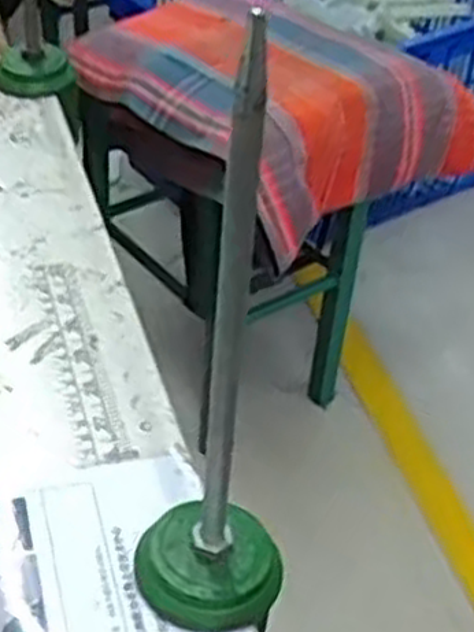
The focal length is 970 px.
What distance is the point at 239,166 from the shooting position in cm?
29.0

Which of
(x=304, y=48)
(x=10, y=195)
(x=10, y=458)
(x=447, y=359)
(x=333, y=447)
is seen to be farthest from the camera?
(x=447, y=359)

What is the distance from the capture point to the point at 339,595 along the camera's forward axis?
123.2cm

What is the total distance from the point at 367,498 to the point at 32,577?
102.3cm

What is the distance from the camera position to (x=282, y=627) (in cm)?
116.4

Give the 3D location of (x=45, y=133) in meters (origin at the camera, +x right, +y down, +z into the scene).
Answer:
(-0.132, -0.126, 0.674)

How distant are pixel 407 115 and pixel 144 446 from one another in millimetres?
825

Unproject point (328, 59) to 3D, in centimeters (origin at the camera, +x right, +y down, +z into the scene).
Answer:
(10.4, -29.9, 119.1)

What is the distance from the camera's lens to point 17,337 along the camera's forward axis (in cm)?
51.7

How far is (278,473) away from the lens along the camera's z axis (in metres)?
1.36

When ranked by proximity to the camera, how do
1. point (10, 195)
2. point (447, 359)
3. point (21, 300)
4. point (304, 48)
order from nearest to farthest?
1. point (21, 300)
2. point (10, 195)
3. point (304, 48)
4. point (447, 359)

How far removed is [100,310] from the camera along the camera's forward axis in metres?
0.54

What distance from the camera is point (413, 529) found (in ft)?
4.43

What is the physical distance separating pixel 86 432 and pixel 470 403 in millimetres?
1524

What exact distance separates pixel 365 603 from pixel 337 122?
0.59 metres

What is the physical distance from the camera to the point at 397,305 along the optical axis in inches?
72.26

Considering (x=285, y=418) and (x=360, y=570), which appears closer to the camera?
(x=360, y=570)

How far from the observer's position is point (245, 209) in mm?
300

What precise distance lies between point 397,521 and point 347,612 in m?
0.18

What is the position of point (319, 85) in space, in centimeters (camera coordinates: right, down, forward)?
(8.9, -25.4, 112.4)

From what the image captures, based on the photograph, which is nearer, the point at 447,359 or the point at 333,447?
the point at 333,447

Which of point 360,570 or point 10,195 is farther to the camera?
point 360,570

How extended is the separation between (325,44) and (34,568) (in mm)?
930
